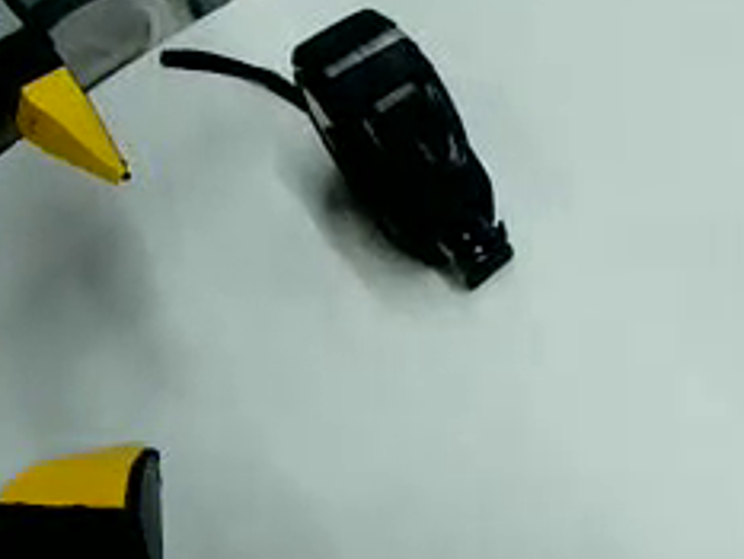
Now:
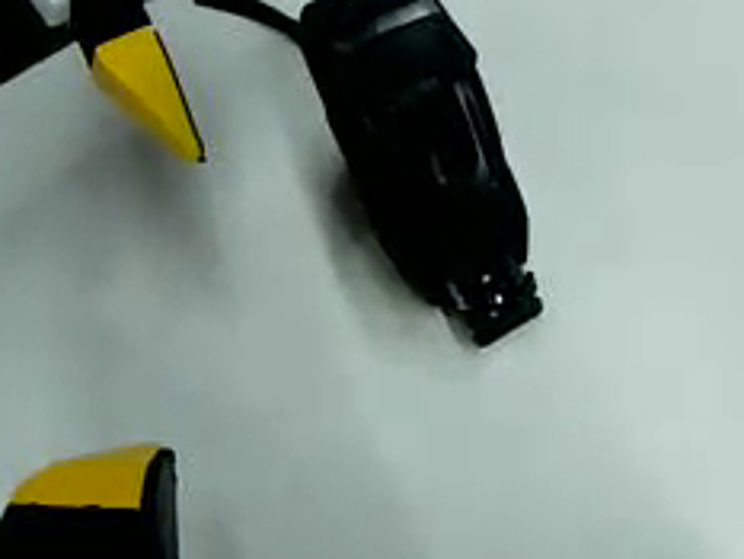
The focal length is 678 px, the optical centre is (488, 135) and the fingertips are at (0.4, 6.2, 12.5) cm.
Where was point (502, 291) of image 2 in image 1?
[480, 243]
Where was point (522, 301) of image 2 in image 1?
[498, 248]
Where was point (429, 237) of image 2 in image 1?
[415, 212]
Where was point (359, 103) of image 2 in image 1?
[355, 113]
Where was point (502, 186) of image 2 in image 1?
[470, 161]
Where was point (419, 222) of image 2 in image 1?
[406, 202]
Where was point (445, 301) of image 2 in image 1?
[437, 258]
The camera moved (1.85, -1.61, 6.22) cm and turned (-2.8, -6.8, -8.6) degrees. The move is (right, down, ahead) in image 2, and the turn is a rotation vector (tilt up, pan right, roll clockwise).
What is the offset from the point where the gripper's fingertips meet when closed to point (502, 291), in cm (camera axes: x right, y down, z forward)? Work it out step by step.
Same point in image 1: (480, 243)
Lens distortion: small
With the camera's turn undone = (480, 243) rotated by (2.8, 6.8, 8.6) degrees = (547, 213)
Parallax in y = 213 - 291 = -78 px
Pixels from centre = 213 - 135 = 78 px
Depth = (focal length * move down - pixels from centre * move ahead) / parallax = (678 * (-1.61) - 78 * 6.22) / (-78) = (-1091.58 - 485.16) / (-78) = -1576.74 / (-78) = 20.2 cm
Right of the camera = (x - centre x) * depth / focal length = (502 - 488) * 20.2 / 678 = 0.4 cm
Down from the camera = (y - centre y) * depth / focal length = (291 - 135) * 20.2 / 678 = 4.6 cm
Offset = (right, down, depth) - fingertips = (0.4, 4.6, 20.2) - (0.4, 6.2, 12.5) = (0.0, -1.6, 7.7) cm
Between the fingers? no
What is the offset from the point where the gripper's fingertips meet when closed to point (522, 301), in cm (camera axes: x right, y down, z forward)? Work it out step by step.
Same point in image 1: (498, 248)
Lens distortion: small
With the camera's turn undone = (498, 248) rotated by (2.8, 6.8, 8.6) degrees = (564, 221)
Parallax in y = 221 - 301 = -80 px
Pixels from centre = 221 - 135 = 86 px
Depth = (focal length * move down - pixels from centre * move ahead) / parallax = (678 * (-1.61) - 86 * 6.22) / (-80) = (-1091.58 - 534.92) / (-80) = -1626.5 / (-80) = 20.3 cm
Right of the camera: about 1.0 cm
Down from the camera: about 5.1 cm
Offset = (right, down, depth) - fingertips = (1.0, 5.1, 20.3) - (0.4, 6.2, 12.5) = (0.6, -1.1, 7.8) cm
Between the fingers? no
